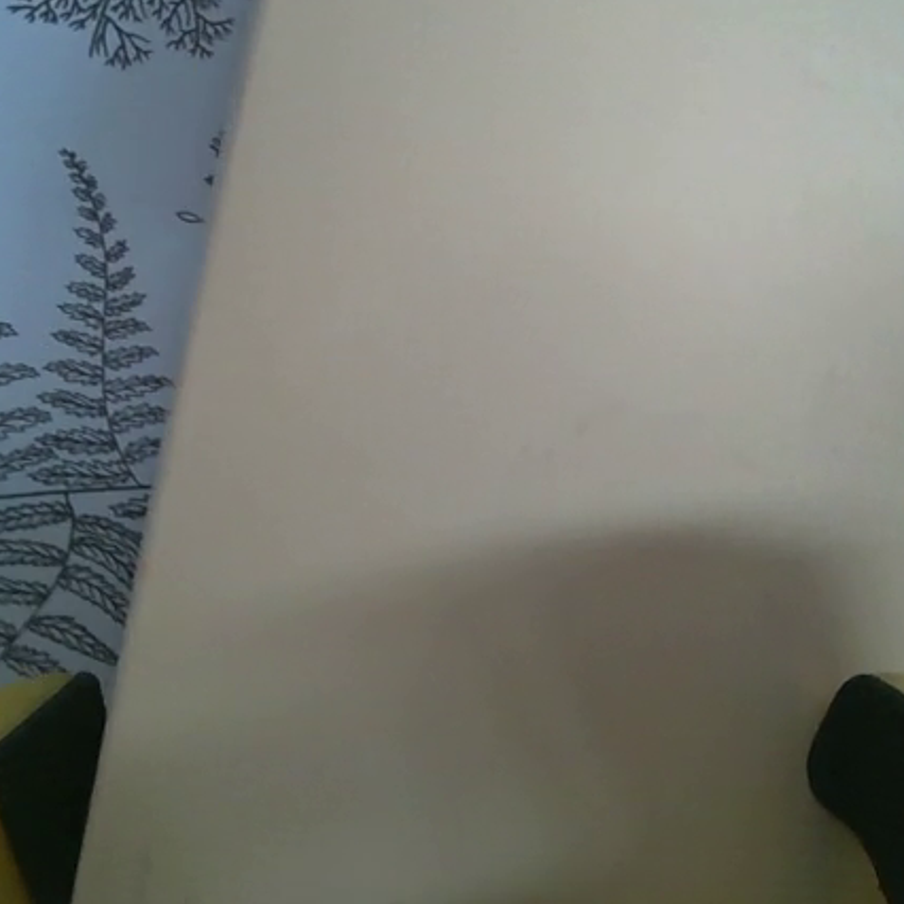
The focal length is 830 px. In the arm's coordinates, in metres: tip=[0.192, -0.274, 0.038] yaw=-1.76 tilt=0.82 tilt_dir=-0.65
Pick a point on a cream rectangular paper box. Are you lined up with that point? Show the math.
Cream rectangular paper box: at (567, 455)
Spot straight below the gripper: (479, 715)
Error right in the picture ≈ 0.005 m
Error up in the picture ≈ 0.027 m
Picture right, in the arm's axes = (cos(yaw), sin(yaw)) = (cos(-1.76), sin(-1.76)) = (-0.188, -0.982)
Picture up, in the arm's axes = (-sin(yaw), cos(yaw)) = (0.982, -0.188)
Move = error right × picture right + error up × picture up = 0.005 × (-0.188, -0.982) + 0.027 × (0.982, -0.188) = (0.026, -0.010) m
Target = tip + move = (0.192, -0.274) + (0.026, -0.010) = (0.218, -0.284) m
Distance to move = √(0.026² + (-0.010)²) = 0.028 m
Lined up (within 0.02 m)? 0.028 ≥ 0.02, so no
